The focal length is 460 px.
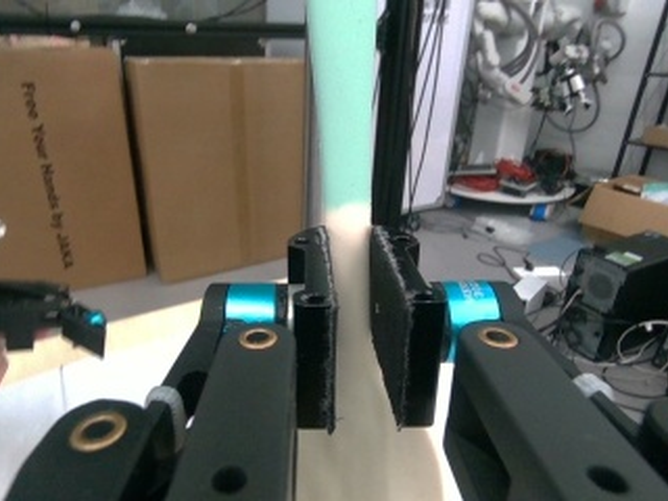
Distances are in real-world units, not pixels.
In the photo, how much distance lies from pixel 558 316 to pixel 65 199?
1886 millimetres

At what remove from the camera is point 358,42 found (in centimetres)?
9.1

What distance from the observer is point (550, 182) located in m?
3.009

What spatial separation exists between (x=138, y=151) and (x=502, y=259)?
5.752 feet

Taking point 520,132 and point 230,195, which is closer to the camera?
point 230,195

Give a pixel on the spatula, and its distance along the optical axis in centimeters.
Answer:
[341,115], 9.3 centimeters

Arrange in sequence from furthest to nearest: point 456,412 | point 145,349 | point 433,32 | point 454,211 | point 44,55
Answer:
point 454,211
point 433,32
point 44,55
point 145,349
point 456,412

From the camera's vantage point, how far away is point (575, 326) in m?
1.638

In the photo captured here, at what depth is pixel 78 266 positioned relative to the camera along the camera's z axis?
181.6 centimetres

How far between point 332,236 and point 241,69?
1871 millimetres

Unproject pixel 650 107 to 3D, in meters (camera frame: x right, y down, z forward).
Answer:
(1.880, -0.854, 2.828)

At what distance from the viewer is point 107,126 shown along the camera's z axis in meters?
1.680

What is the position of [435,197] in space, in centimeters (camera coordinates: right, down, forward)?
(60.0, -31.9, 276.8)

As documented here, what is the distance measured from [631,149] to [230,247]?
2.564m

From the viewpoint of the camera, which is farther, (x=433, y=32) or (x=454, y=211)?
(x=454, y=211)

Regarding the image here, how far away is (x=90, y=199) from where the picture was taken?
174.5 centimetres

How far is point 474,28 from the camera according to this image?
2539mm

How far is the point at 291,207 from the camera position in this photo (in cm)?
215.8
